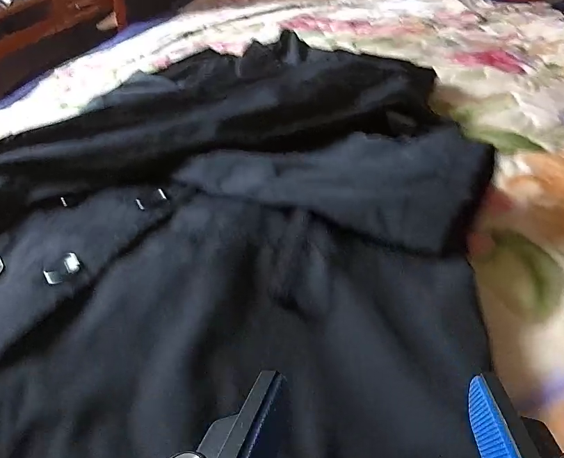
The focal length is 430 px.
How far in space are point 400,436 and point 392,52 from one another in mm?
623

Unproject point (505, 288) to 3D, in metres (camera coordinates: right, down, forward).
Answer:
(0.115, 0.030, 0.199)

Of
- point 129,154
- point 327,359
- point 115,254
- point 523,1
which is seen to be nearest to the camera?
point 327,359

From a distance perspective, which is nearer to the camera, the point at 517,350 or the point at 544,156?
the point at 517,350

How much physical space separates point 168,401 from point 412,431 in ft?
0.295

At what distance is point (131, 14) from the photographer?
1.288 metres

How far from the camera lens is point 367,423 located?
13.2 cm

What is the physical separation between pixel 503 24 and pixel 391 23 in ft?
0.989

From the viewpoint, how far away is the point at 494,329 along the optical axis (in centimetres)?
18.0

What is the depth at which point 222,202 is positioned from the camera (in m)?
0.255

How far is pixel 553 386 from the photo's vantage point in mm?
149

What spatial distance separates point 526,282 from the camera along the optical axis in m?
0.200

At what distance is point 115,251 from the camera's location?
0.231m

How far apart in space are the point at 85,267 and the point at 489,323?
0.213 meters

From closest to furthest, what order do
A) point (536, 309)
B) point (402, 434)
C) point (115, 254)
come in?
1. point (402, 434)
2. point (536, 309)
3. point (115, 254)

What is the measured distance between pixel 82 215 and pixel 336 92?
21.5 cm

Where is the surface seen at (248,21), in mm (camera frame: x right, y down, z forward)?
(-110, -534, 1023)

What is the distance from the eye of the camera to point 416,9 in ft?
3.906

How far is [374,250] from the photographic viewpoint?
0.202 metres

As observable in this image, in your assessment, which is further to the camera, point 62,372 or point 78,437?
point 62,372

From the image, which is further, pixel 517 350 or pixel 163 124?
pixel 163 124

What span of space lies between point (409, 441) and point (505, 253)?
0.142 meters

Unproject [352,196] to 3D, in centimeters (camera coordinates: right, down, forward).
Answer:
(3.7, -1.7, 22.5)
